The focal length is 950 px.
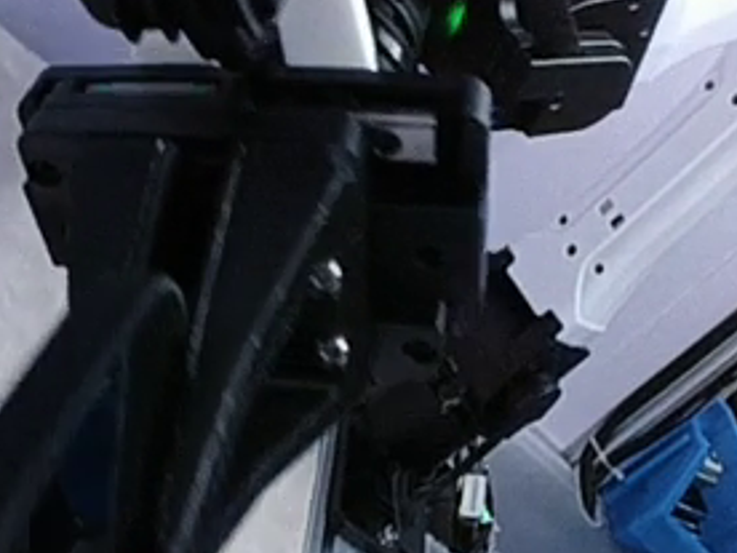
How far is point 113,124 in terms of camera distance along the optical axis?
0.596 feet

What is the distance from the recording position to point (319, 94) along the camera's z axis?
7.37 inches

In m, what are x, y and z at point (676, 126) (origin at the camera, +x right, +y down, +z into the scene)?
(0.175, -0.084, 0.511)

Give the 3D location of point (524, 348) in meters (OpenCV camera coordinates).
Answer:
(0.088, 0.040, 0.527)

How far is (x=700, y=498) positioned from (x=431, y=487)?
0.40 meters

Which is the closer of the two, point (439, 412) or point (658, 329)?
point (439, 412)

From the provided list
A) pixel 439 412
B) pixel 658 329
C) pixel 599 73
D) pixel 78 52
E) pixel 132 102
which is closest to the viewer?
pixel 132 102

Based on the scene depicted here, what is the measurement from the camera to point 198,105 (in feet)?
0.60

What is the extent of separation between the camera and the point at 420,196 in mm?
191

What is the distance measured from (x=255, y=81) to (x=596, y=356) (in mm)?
679

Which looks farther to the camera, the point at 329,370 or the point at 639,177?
the point at 639,177

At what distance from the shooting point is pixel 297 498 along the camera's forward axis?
49.9 cm

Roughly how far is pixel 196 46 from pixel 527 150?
0.59 m

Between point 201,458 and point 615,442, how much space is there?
29.36 inches

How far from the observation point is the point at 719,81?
493 millimetres

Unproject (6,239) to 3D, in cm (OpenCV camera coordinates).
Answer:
(-18.6, -2.1, 46.4)

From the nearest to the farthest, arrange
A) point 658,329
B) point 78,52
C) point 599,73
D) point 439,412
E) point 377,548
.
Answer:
point 599,73 → point 377,548 → point 439,412 → point 78,52 → point 658,329

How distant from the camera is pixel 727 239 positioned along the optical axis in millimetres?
763

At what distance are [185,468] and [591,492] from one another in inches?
29.14

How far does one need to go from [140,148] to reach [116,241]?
20 millimetres

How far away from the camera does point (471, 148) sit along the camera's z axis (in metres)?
0.18

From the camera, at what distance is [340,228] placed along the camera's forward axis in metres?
0.17
